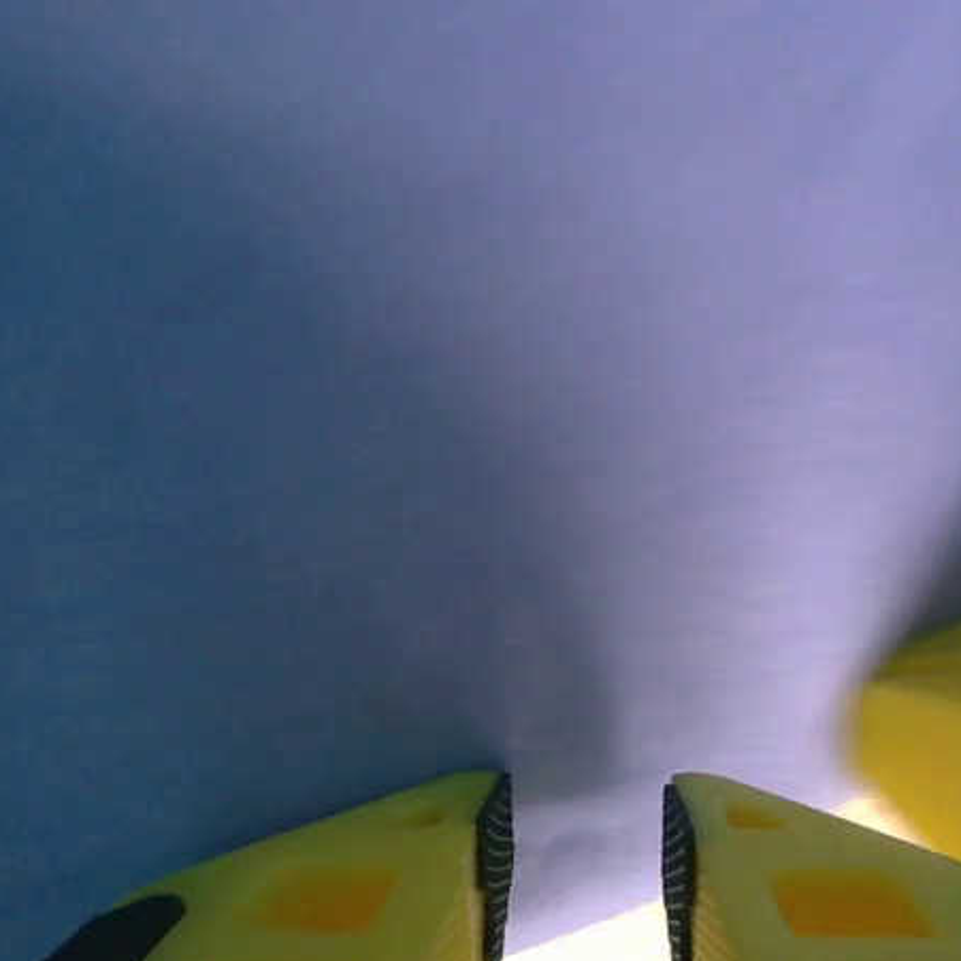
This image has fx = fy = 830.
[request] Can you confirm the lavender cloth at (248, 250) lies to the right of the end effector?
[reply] No.
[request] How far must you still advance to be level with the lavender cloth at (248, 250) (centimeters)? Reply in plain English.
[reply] The along-axis distance from the fingertips to the lavender cloth at (248, 250) works out to 0.9 cm.
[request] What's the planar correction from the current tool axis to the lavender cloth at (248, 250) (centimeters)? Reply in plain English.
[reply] Aligning the claw with the lavender cloth at (248, 250) in gripper coordinates takes 3.1 cm left and 6.0 cm up.
